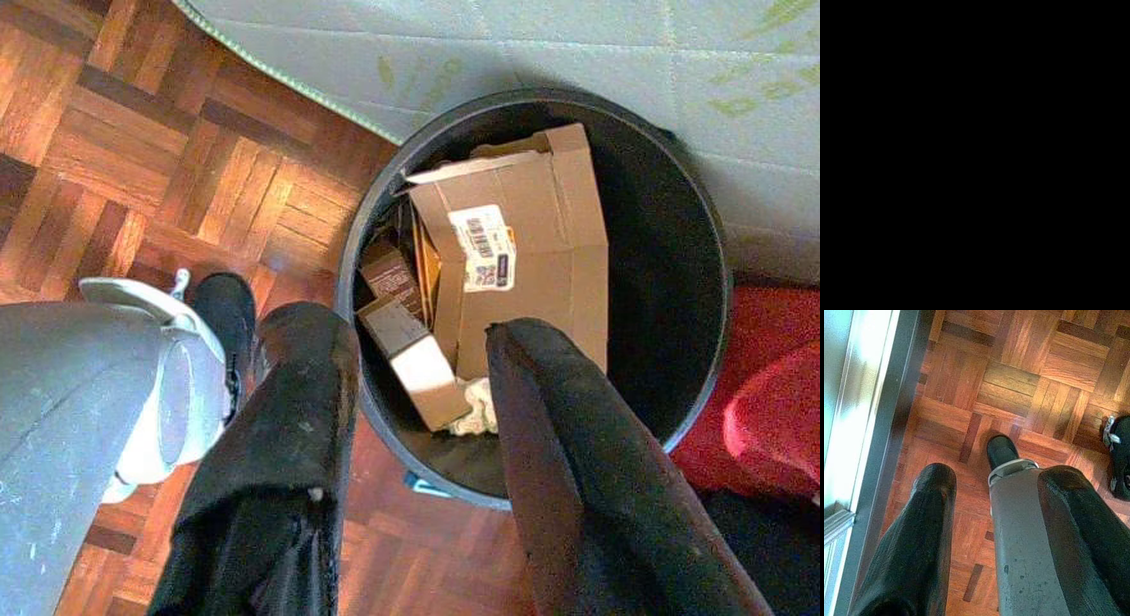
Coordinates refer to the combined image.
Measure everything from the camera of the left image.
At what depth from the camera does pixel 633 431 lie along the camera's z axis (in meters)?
0.066

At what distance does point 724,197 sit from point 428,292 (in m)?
0.238

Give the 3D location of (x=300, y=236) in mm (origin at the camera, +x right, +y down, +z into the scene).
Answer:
(-133, -79, 630)

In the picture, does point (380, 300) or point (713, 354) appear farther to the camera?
point (380, 300)

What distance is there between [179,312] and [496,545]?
1.918 ft

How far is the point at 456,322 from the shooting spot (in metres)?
0.452

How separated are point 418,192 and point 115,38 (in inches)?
16.62

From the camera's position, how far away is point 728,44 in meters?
0.237

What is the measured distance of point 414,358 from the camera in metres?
0.399

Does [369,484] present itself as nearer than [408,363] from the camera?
No

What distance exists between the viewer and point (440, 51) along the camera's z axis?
34.1 cm

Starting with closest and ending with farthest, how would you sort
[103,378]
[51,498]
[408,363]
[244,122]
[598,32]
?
[51,498] → [103,378] → [598,32] → [408,363] → [244,122]

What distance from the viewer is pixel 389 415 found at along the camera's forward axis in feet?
1.252

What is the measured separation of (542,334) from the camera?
90 mm

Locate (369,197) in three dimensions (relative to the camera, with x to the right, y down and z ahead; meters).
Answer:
(-0.026, -0.066, 0.328)

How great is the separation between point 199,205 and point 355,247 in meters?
0.355

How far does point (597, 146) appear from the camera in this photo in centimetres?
37.6
